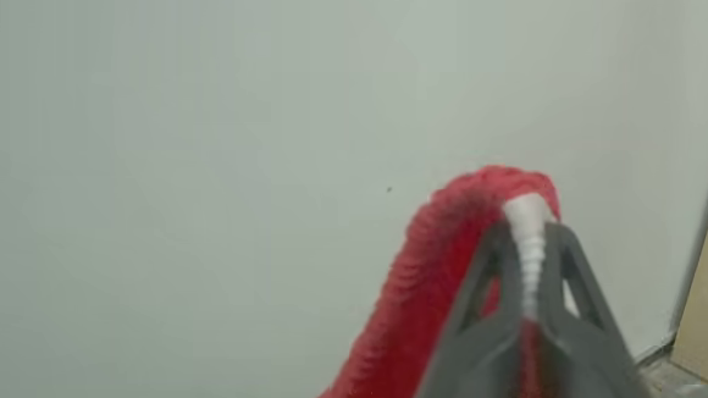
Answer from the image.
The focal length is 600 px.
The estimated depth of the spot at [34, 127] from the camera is 45.1 cm.
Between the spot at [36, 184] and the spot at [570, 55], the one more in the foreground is the spot at [36, 184].
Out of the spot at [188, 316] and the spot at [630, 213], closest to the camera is the spot at [188, 316].
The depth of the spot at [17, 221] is 46.1 cm.
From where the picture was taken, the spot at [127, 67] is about 47.1 cm away.
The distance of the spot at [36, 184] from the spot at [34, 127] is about 3.9 cm.
